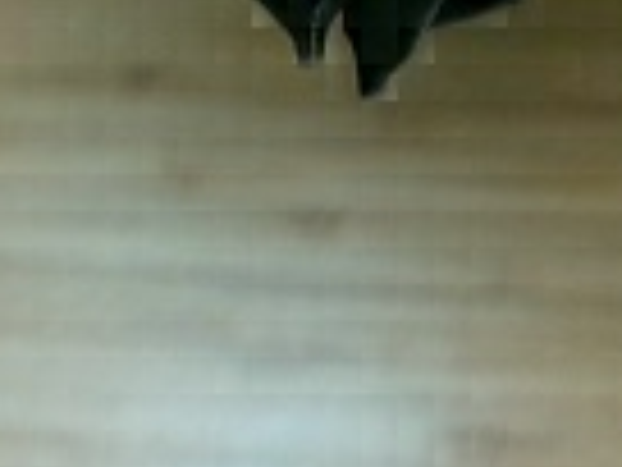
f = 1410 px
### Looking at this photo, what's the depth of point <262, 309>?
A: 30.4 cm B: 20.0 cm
A

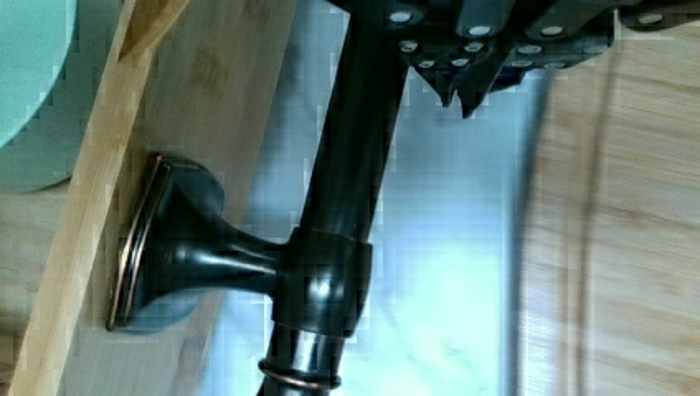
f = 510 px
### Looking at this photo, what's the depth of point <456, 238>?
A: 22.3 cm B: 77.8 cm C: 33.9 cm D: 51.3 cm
A

